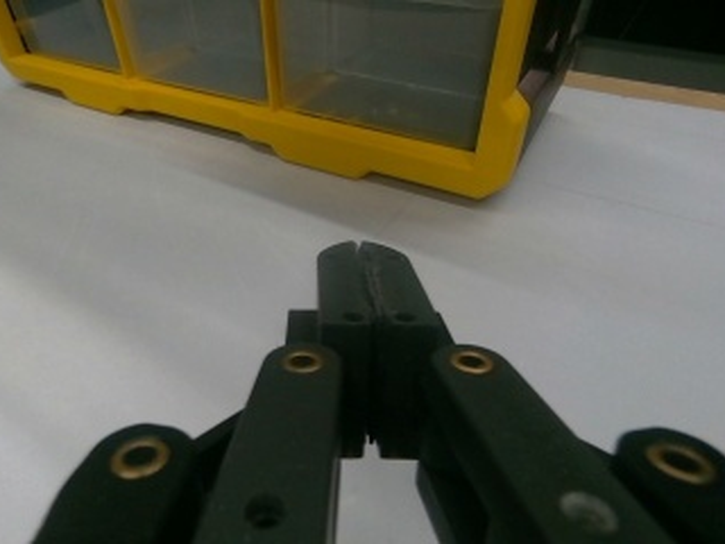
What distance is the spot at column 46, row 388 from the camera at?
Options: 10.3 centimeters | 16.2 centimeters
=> 16.2 centimeters
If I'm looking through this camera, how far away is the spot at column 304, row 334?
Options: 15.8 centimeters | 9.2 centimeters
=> 9.2 centimeters
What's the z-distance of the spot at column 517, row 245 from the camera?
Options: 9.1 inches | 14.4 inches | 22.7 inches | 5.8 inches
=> 9.1 inches
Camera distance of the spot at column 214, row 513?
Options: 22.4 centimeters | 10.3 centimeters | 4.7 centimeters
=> 4.7 centimeters
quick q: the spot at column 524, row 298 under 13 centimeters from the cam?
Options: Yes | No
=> No
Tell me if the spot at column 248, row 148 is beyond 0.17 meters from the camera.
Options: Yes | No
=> Yes
